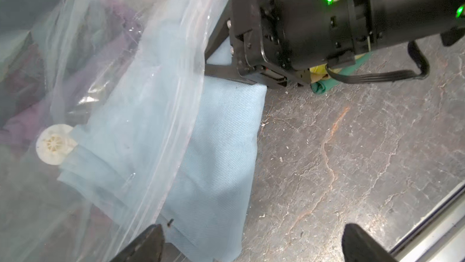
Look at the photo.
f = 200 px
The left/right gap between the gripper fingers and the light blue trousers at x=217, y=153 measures 28mm to the left.
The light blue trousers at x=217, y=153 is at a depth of 181mm.
